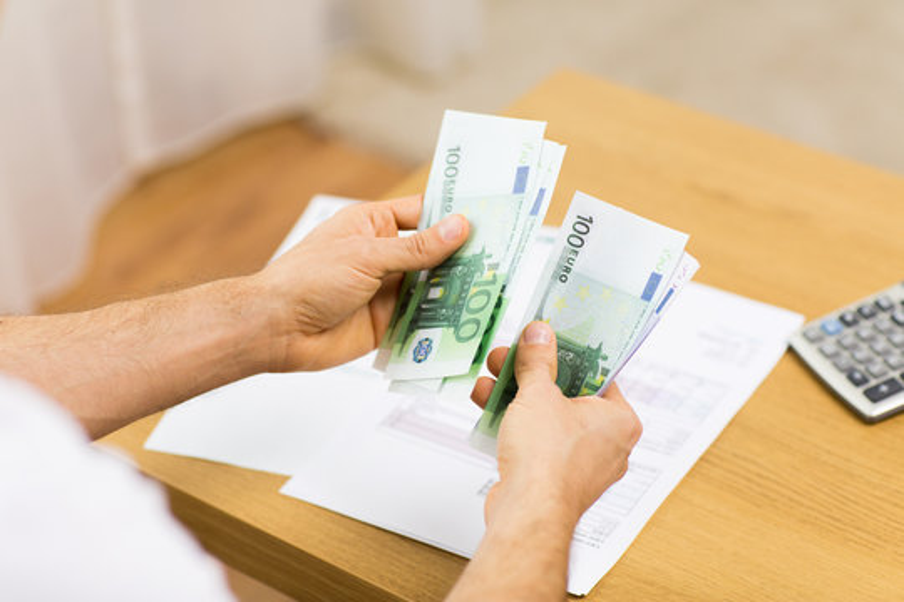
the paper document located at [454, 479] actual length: 11.1 inches
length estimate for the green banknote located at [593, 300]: 5.5 inches
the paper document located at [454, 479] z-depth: 33.6 inches
